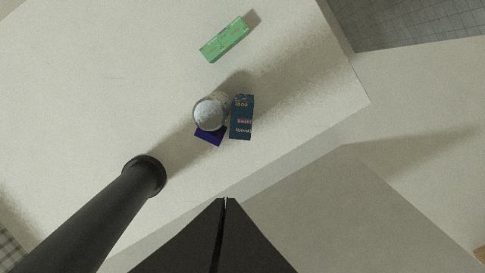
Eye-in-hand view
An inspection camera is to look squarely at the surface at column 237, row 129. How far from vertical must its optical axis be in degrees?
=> 0
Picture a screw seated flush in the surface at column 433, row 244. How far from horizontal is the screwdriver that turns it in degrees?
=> 0
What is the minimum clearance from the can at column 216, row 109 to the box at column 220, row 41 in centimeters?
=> 5
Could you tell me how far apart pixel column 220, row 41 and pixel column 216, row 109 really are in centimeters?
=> 13
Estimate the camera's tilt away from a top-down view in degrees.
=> 13
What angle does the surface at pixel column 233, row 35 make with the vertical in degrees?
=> 89
